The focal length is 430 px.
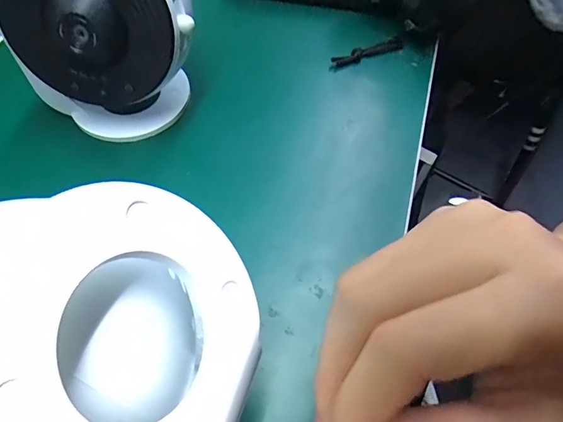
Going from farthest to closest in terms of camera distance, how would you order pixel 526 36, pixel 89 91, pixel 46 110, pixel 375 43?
pixel 526 36 > pixel 375 43 > pixel 46 110 > pixel 89 91

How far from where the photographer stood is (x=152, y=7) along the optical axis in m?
0.233

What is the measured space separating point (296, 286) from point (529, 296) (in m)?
0.156

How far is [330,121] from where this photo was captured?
0.360 meters

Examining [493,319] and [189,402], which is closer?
[493,319]

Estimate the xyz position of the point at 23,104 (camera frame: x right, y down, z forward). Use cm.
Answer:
(-17.9, -7.4, 29.5)

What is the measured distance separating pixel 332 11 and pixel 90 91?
0.212m

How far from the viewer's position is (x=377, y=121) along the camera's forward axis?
1.154 ft

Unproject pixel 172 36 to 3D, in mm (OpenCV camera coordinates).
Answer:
(-63, -100, 244)

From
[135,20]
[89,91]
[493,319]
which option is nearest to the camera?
[493,319]

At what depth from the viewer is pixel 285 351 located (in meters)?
0.223

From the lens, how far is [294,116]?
0.365 meters

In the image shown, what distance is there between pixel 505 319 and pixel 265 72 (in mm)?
305

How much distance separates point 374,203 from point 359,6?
16.7cm

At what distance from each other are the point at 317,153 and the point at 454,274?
276 mm

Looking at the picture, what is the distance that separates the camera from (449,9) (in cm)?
67.2

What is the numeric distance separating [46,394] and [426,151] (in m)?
0.468

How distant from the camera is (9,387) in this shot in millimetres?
88

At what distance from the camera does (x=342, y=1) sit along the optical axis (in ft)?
1.179

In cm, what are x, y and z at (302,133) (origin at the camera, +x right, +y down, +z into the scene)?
(1.8, -6.7, 36.8)

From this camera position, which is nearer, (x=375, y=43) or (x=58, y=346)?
(x=58, y=346)

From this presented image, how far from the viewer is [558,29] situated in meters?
0.667

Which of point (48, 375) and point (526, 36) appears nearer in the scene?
point (48, 375)
